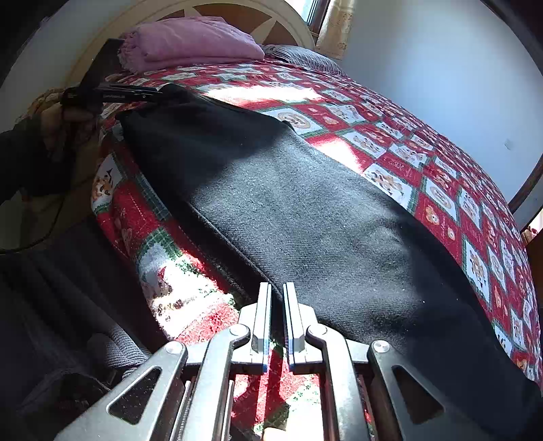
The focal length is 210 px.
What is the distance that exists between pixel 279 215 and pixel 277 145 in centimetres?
9.0

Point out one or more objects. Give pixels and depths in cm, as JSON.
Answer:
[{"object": "red checked blanket", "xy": [424, 163], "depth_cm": 36.4}]

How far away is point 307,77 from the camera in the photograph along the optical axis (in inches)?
24.47

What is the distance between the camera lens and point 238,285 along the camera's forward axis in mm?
143

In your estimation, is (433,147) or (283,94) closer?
(283,94)

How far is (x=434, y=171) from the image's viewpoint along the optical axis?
348 millimetres

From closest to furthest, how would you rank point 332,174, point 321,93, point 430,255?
point 430,255 → point 332,174 → point 321,93

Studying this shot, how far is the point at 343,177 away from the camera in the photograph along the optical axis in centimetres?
19.5

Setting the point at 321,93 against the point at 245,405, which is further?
the point at 321,93

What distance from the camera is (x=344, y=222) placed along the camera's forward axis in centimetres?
16.2

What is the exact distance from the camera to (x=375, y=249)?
5.91 inches

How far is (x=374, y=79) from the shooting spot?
160.4 cm

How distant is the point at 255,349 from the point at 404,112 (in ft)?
3.947

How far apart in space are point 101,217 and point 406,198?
0.376m

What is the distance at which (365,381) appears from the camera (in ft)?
0.187

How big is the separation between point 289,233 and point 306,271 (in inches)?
1.26

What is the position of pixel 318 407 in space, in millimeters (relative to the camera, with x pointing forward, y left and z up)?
(102, -31, -118)

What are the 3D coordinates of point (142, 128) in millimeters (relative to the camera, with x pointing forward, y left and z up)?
(209, 172, 138)
